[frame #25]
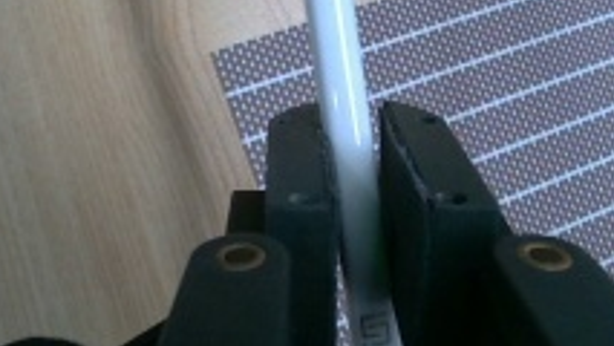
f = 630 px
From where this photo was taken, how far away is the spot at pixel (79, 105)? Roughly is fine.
approx. 16 centimetres
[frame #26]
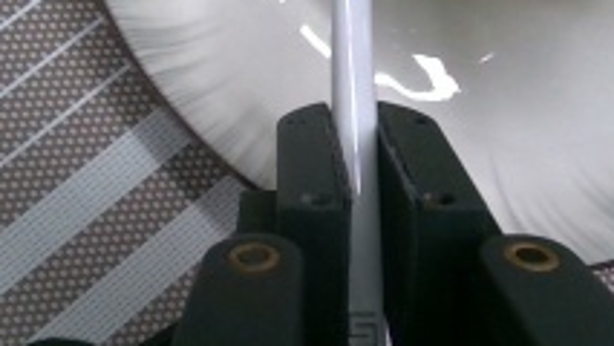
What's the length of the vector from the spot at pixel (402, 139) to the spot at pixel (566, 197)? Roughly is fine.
approx. 7 centimetres
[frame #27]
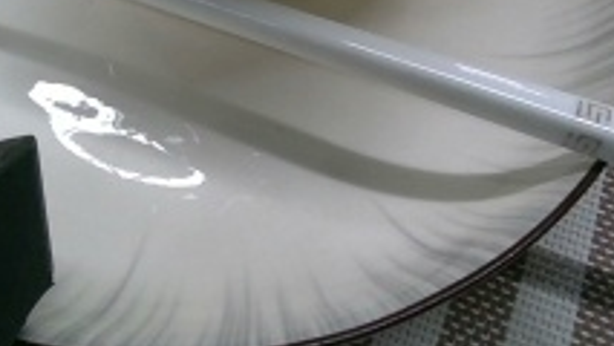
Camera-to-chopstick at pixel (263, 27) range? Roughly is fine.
approx. 11 centimetres
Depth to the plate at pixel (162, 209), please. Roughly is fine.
approx. 12 centimetres
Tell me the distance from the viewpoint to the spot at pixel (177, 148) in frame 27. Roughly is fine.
approx. 13 centimetres
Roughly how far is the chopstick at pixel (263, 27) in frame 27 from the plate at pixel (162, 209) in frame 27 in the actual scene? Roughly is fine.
approx. 4 centimetres
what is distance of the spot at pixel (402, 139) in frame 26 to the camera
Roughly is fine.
approx. 9 centimetres
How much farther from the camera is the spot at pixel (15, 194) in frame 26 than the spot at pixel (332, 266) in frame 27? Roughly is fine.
3 centimetres
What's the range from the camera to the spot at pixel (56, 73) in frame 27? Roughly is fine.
approx. 14 centimetres
